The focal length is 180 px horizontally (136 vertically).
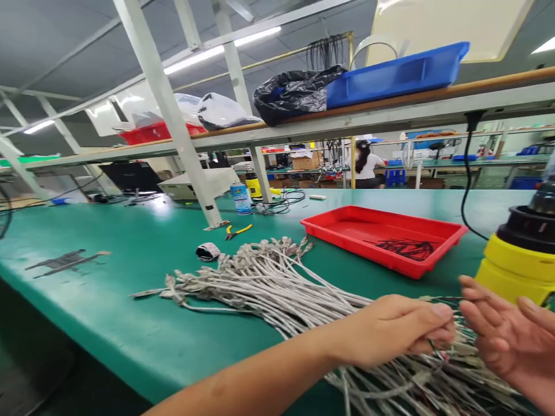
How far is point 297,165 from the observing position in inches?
132.82

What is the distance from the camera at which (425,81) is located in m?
0.263

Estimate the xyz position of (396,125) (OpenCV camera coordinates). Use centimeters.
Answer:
(37.7, -35.0, 51.3)

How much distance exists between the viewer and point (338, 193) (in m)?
1.272

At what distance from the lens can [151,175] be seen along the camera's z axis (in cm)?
171.9

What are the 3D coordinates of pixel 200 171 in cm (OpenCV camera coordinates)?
(-26.6, -17.2, 70.4)

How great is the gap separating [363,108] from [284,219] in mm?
659

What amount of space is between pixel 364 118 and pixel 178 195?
62.70 inches

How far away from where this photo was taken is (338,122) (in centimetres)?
38.6

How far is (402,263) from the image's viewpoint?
302 millimetres

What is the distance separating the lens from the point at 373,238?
1.614 feet

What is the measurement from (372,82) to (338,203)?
3.153ft

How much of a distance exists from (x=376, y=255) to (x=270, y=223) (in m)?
0.583

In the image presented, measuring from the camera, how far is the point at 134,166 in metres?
1.727

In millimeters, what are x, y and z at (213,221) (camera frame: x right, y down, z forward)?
(-250, 73, 786)

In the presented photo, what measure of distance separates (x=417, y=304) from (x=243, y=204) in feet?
2.696

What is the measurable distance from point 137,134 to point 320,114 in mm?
783

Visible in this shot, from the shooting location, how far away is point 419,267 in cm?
28.5
